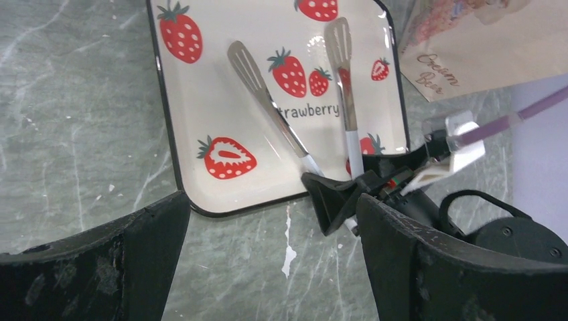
Operator: Estimate how much forward motion is left before the fingertips draw level with the tall cream paper bag at (479,45). (Unit: centimeters) Return JSON.
Robot: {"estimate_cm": 27.9}
Operator: Quick check: fingertips to the tray at (237,165), along the approach axis, how far in centimeters? Return JSON.
Robot: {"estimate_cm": 12.2}
Operator: Work out how far left or right the tall cream paper bag at (479,45) is from the claw. (Unit: centimeters) Return JSON. Positive means right.
Robot: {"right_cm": 26.2}
